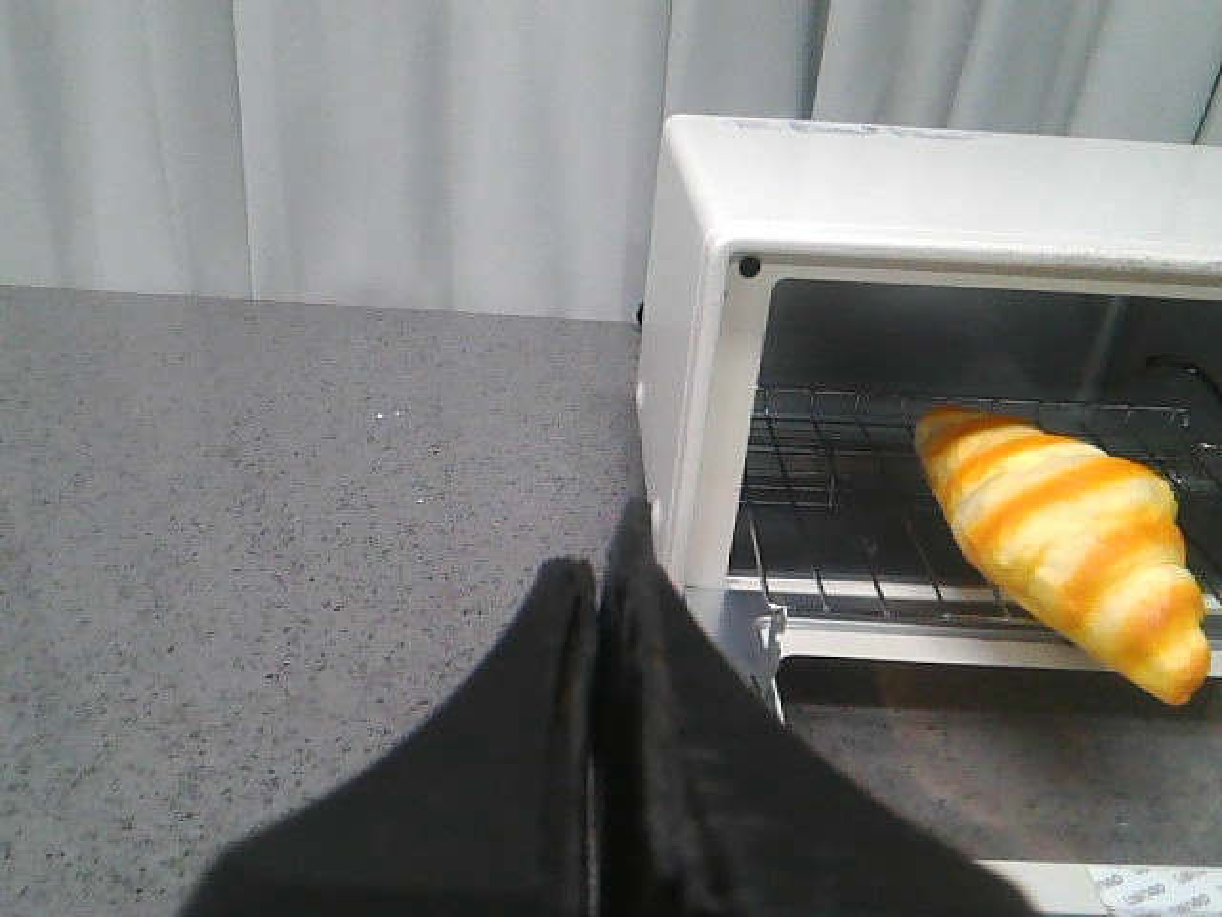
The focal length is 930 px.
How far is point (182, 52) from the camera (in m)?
0.665
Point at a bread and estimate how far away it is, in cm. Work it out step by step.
Position in the image: (1066, 524)
Edge pixels: (1023, 606), (1124, 460)
Span in pixels = sqrt((1124 - 1023)**2 + (606 - 460)**2) = 178 px
True span ~ 6.8 cm
Depth = focal length * true span / span in pixels = 930 * 6.8 / 178 = 35.5 cm
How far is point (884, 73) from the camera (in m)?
0.681
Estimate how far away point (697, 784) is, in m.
0.068
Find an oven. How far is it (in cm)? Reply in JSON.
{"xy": [854, 277], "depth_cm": 33.4}
